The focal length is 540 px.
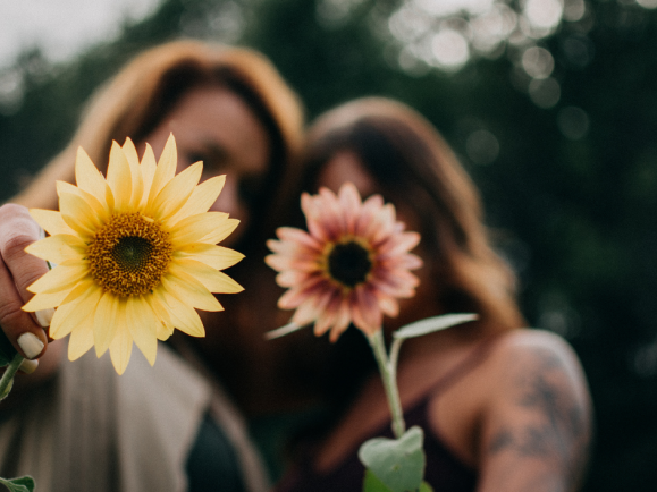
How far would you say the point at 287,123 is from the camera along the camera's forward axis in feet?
7.40

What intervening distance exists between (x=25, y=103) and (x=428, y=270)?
26.1 ft

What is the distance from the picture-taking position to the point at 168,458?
1404 mm

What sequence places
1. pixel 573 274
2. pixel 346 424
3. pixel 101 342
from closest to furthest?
pixel 101 342 < pixel 346 424 < pixel 573 274

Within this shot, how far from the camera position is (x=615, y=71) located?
7.48 m

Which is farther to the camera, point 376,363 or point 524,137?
point 524,137

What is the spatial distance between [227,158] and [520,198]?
260 inches

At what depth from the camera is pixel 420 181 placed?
2049 mm

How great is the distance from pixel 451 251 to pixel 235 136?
919mm

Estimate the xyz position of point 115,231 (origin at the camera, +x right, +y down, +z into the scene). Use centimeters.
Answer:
(-16, -1, 41)

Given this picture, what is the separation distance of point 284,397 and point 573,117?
6867 millimetres

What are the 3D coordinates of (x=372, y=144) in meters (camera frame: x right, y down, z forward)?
(0.16, -0.38, 1.99)

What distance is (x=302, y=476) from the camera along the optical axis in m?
1.80

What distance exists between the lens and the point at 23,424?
41.2 inches

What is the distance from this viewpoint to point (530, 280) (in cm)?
734

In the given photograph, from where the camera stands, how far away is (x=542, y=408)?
1.31m

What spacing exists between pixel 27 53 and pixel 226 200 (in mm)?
7933

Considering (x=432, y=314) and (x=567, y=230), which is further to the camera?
(x=567, y=230)

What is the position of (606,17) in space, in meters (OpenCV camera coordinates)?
(3.93, -3.23, 7.62)

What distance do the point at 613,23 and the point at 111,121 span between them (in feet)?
26.0

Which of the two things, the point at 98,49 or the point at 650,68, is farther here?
the point at 98,49

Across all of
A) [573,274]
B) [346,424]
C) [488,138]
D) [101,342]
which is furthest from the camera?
[488,138]

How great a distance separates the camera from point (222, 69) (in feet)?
7.26
